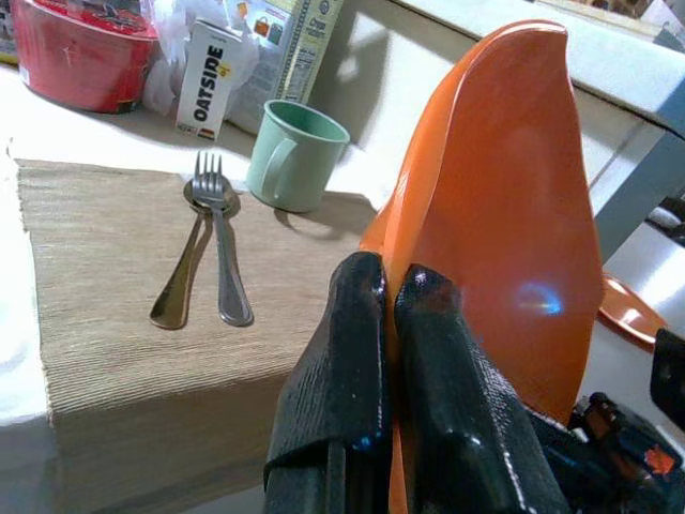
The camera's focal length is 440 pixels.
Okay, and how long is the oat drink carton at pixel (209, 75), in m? 0.11 m
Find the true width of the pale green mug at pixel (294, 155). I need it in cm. 8 cm
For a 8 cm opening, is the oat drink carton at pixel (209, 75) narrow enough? yes
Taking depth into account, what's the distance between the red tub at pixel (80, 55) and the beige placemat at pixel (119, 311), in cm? 28 cm
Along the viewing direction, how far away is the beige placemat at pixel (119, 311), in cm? 24 cm
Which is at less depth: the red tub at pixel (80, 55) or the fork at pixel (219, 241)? the fork
